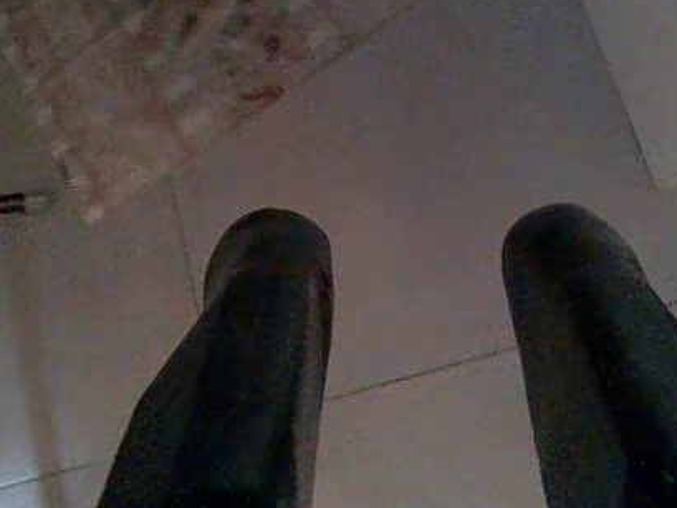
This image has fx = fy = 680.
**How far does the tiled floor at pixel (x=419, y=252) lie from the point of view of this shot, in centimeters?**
approx. 66.7 centimeters

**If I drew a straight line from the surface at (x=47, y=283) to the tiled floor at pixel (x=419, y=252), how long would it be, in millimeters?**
approx. 420 millimeters

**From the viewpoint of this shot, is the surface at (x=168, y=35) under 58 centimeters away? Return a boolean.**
false

